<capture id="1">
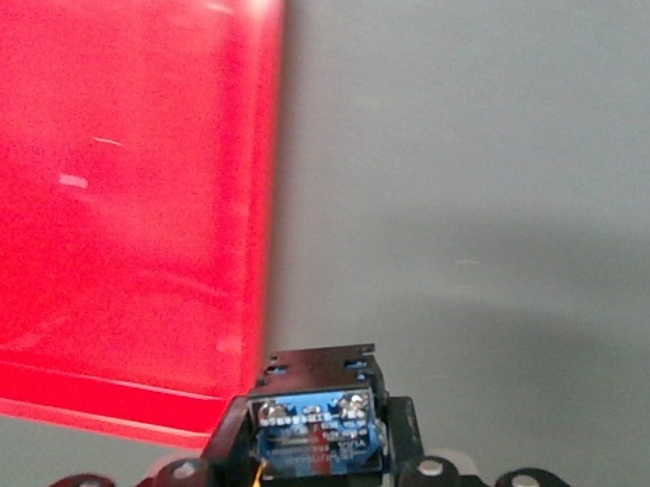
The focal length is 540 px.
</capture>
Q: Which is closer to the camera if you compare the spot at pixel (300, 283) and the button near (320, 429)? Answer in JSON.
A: {"result": "button near (320, 429)"}
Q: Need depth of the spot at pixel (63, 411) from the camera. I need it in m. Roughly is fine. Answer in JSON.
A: {"result_m": 0.40}
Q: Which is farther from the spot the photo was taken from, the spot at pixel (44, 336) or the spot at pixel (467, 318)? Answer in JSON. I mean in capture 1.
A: {"result": "spot at pixel (44, 336)"}
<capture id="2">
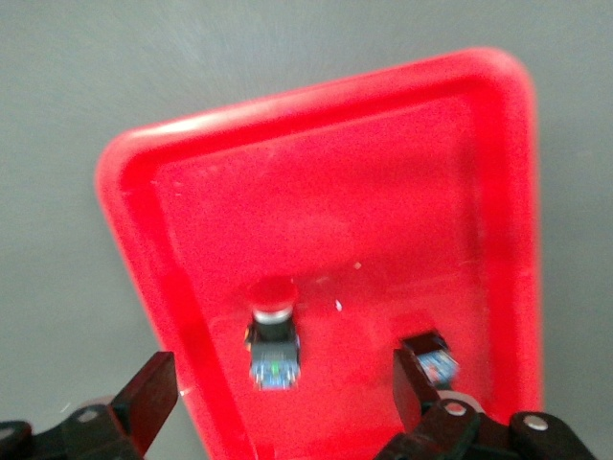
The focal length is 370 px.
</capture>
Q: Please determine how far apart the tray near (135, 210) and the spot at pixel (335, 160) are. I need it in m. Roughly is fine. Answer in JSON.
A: {"result_m": 0.13}
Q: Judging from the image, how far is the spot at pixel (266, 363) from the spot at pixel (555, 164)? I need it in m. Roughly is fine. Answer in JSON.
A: {"result_m": 0.24}
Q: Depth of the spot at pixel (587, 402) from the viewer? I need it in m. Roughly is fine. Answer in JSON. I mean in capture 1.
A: {"result_m": 0.36}
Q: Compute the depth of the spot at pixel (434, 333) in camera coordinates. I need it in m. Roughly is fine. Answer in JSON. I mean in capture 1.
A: {"result_m": 0.36}
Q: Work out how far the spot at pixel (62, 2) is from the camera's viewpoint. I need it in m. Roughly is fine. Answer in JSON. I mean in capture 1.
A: {"result_m": 0.34}
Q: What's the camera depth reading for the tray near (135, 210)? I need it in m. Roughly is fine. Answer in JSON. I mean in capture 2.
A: {"result_m": 0.24}
